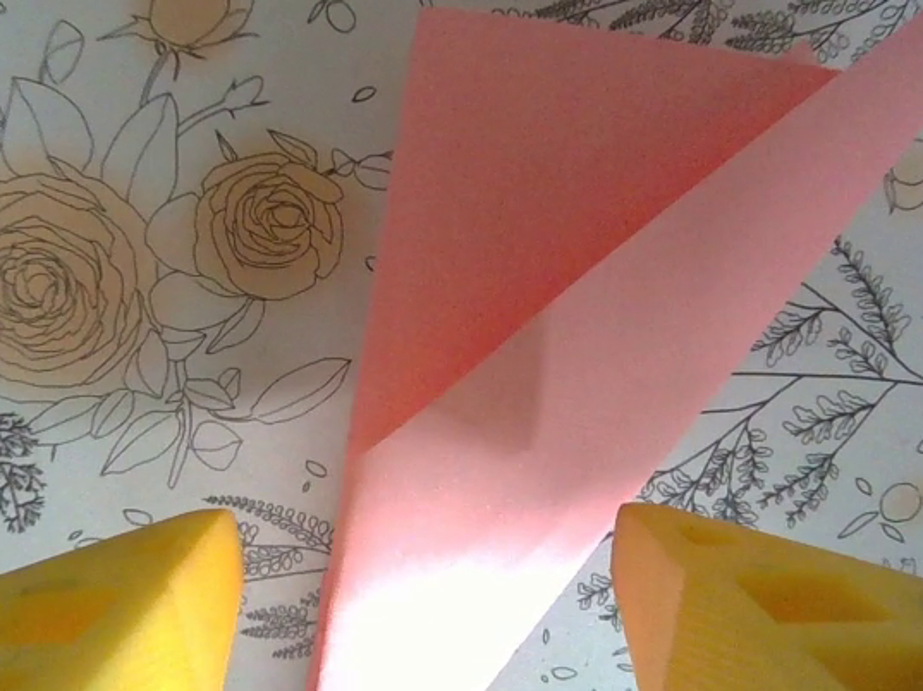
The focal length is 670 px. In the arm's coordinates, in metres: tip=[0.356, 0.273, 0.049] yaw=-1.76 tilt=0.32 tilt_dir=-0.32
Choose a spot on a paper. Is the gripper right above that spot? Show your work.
Paper: pixel (597, 186)
Spot straight below the gripper: (426, 514)
Gap right in the picture ≈ 0.030 m
Gap up in the picture ≈ 0.050 m
Picture right, in the arm's axes = (cos(yaw), sin(yaw)) = (cos(-1.76), sin(-1.76)) = (-0.188, -0.982)
Picture up, in the arm's axes = (-sin(yaw), cos(yaw)) = (0.982, -0.188)
Move = gap right × picture right + gap up × picture up = 0.030 × (-0.188, -0.982) + 0.050 × (0.982, -0.188) = (0.043, -0.039) m
Goal = tip + move = (0.356, 0.273) + (0.043, -0.039) = (0.399, 0.234) m
Length of the move = √(0.043² + (-0.039)²) = 0.058 m
Lined up (within 0.02 m)? 0.058 ≥ 0.02, so no
